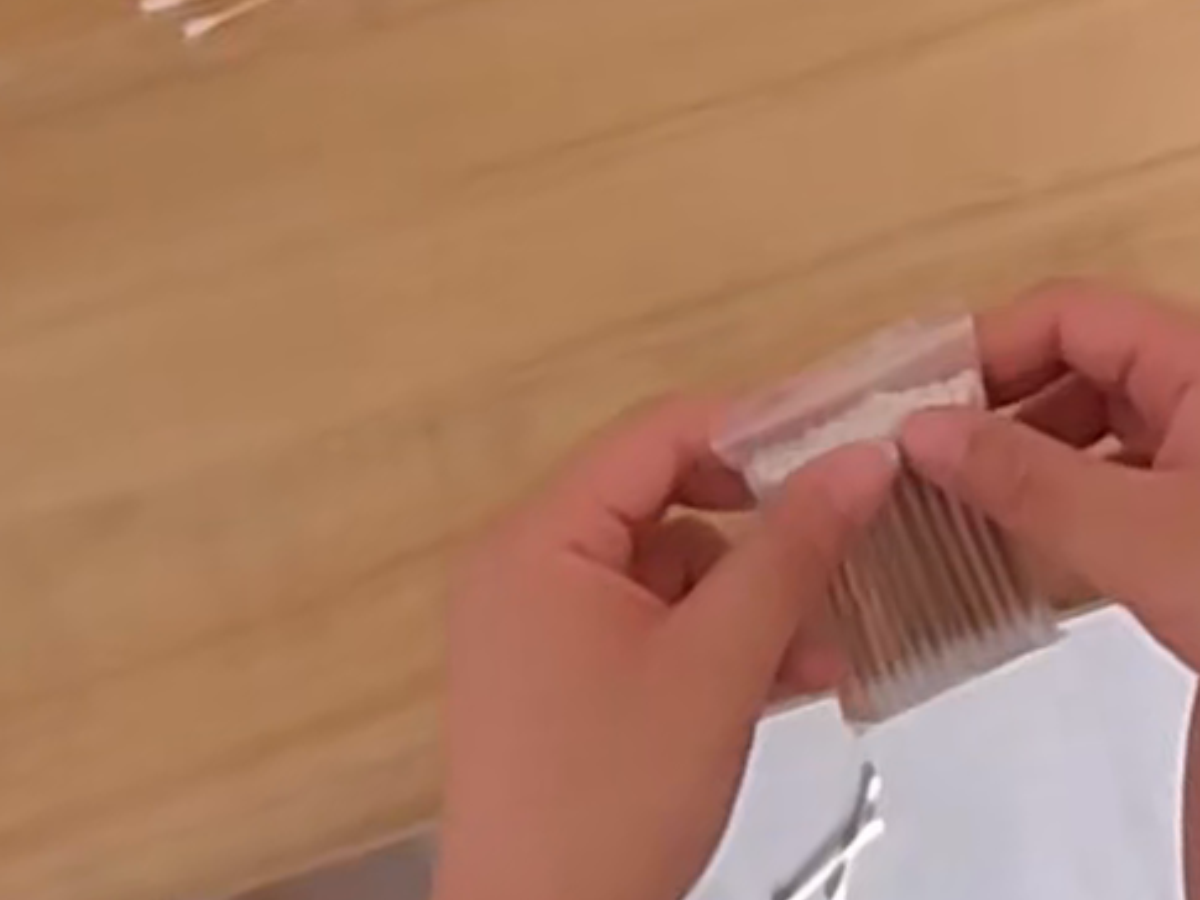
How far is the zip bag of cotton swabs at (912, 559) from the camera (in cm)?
42.8
